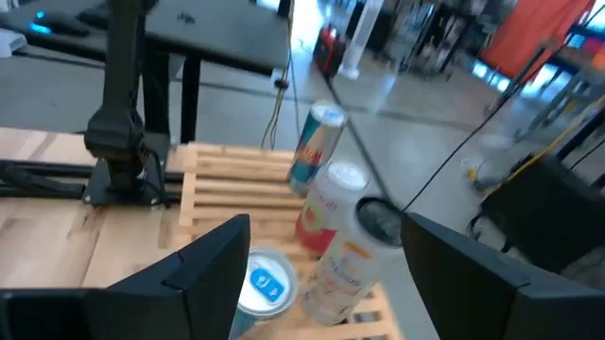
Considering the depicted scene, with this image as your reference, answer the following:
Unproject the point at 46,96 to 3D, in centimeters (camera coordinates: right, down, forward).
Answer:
(-158.6, -46.8, 190.5)

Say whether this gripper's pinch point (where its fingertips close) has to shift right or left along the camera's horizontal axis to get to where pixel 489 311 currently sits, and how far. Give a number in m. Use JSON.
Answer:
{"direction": "right", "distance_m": 0.030}

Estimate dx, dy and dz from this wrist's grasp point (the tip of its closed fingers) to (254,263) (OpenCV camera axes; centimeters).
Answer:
(-4.3, 4.7, 11.1)

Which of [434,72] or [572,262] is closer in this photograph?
[572,262]

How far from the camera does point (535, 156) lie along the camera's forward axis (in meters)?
1.938

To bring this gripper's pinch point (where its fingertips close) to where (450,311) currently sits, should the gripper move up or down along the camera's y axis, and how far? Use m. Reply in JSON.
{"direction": "down", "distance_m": 0.017}

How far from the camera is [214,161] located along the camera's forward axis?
48.1 centimetres

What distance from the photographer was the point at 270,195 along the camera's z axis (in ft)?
1.510

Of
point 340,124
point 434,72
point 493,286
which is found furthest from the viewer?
point 434,72

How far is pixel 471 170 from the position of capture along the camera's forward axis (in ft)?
8.872

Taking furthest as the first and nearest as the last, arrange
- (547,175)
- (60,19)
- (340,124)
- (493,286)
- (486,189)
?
(486,189) > (547,175) > (60,19) > (340,124) > (493,286)

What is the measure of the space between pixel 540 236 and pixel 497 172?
100.8 cm

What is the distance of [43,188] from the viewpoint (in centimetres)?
52.3

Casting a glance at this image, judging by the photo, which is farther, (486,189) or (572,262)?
(486,189)

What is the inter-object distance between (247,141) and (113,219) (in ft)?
5.267

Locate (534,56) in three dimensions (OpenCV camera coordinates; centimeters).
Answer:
(264.9, -129.7, 341.3)

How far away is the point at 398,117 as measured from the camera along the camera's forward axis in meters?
3.158

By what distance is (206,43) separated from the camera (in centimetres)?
84.2

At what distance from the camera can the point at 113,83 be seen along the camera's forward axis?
0.462m

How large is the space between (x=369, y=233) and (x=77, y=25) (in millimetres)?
998

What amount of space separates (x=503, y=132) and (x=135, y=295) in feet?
14.341

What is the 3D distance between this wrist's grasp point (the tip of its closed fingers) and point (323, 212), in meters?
0.248

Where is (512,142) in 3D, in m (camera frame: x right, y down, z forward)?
(2.457, -0.336, 3.494)

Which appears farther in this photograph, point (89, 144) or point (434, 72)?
point (434, 72)

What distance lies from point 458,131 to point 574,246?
170.1cm

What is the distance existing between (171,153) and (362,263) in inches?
22.30

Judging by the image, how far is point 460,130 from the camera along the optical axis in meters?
3.340
